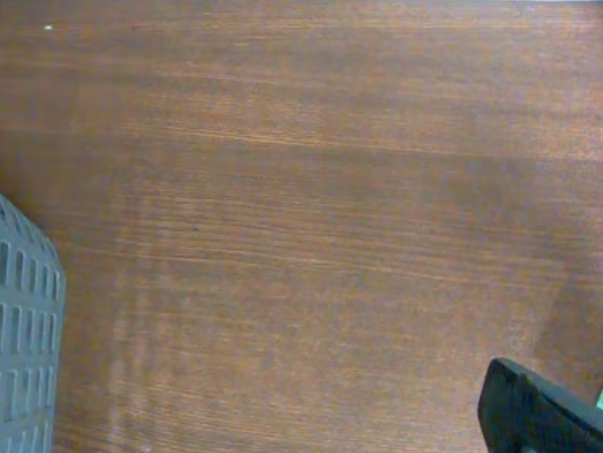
The spot at (175, 117) has a depth from the camera of 45.4 centimetres.
Seen from the camera, the spot at (253, 114) lies at a depth of 45.8 centimetres.
Straight-line distance, the spot at (175, 117) to the spot at (253, 114): 6.9 centimetres.
The distance between the lens and the spot at (84, 144) is 44.6 centimetres.
The scene depth at the spot at (215, 313) is 41.6 centimetres.
By my estimate, the spot at (75, 366) is 40.1 centimetres from the camera.
Measured point to point, the spot at (592, 177) and the spot at (209, 217) are 31.0 centimetres apart.
